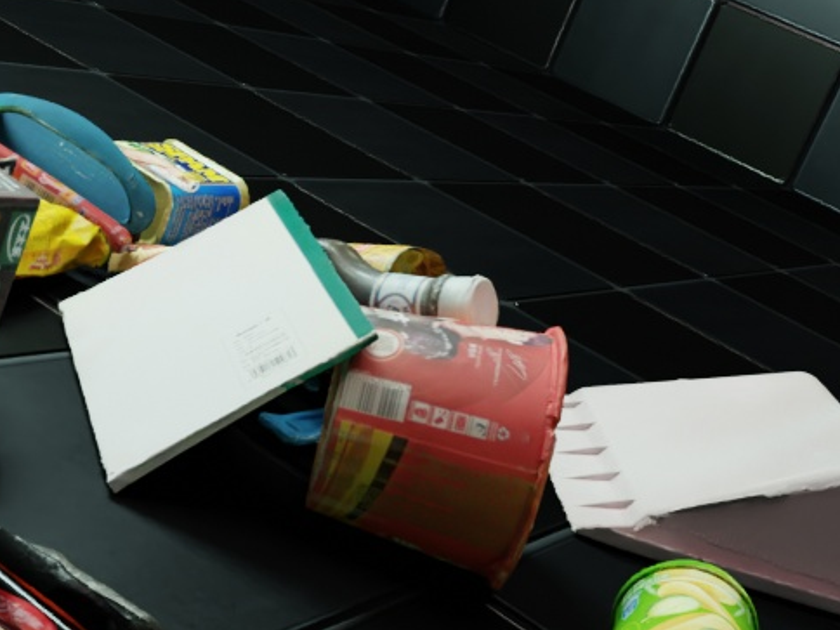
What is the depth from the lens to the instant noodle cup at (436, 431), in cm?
82.2
